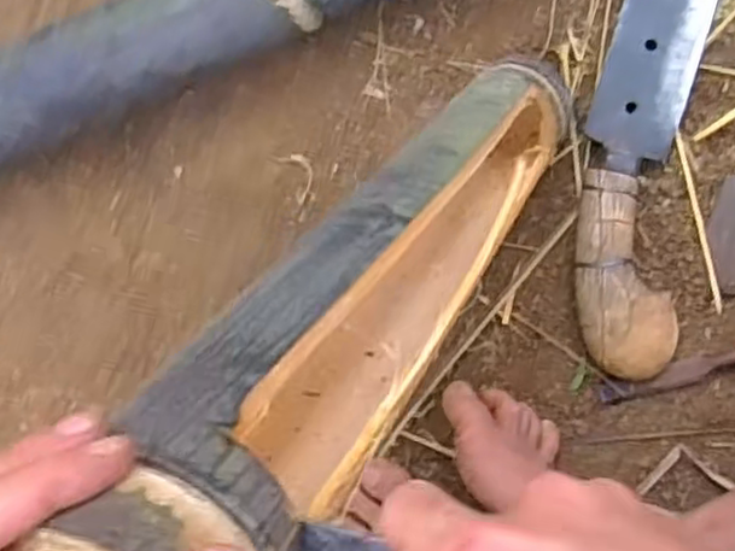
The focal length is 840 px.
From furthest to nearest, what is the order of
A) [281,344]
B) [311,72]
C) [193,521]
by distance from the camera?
[311,72] > [281,344] > [193,521]

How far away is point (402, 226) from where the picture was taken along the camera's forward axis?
1.255 ft

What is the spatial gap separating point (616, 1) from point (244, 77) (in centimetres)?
31.1

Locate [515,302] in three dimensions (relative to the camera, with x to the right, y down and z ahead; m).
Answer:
(0.118, 0.021, 0.650)

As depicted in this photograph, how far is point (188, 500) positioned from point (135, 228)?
522 mm

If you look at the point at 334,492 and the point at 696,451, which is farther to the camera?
the point at 696,451

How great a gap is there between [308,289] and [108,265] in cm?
44.3

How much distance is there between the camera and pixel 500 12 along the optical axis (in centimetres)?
67.6

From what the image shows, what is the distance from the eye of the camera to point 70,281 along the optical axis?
2.419 feet

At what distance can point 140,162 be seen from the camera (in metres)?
0.736

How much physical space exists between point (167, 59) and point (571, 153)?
31.0 cm

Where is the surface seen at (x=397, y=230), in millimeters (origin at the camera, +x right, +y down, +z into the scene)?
(15, -20, 379)

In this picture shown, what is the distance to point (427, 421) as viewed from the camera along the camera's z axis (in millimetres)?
658

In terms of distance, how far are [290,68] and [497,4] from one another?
7.02 inches

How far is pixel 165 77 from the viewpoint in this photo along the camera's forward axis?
0.656 m

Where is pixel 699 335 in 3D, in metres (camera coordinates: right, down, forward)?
(0.257, 0.047, 0.616)

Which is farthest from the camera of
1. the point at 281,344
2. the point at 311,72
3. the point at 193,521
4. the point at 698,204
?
the point at 311,72

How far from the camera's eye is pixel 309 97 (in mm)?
704

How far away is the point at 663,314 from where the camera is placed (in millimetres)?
600

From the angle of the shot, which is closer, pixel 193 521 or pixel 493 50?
pixel 193 521

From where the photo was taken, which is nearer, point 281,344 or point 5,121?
point 281,344

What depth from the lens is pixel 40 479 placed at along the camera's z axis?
225 mm

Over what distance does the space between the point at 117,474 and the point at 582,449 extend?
18.42 inches
